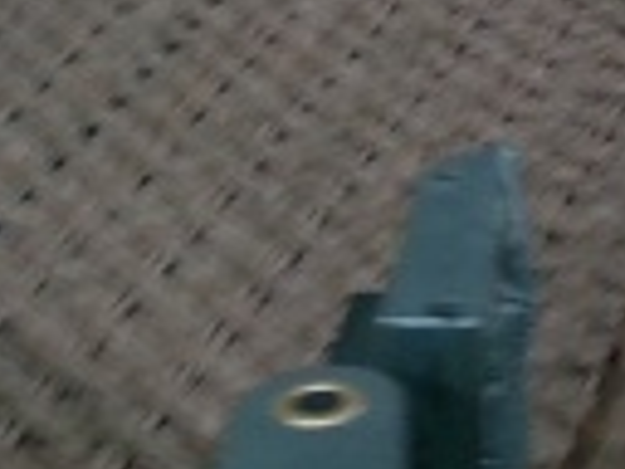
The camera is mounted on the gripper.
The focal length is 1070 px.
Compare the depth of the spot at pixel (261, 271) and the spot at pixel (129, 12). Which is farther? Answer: The spot at pixel (129, 12)
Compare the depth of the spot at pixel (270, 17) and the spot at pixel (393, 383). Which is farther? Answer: The spot at pixel (270, 17)
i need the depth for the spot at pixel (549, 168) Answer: About 0.253 m
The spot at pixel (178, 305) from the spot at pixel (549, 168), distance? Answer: About 0.092 m
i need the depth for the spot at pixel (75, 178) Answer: About 0.282 m
